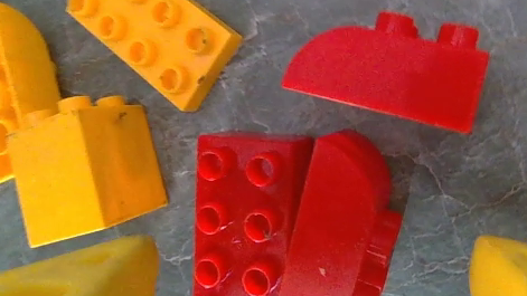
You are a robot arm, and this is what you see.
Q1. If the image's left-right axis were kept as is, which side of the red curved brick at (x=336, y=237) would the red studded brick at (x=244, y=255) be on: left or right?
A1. Left

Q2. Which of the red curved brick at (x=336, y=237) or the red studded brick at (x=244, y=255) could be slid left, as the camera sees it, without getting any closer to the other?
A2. The red studded brick

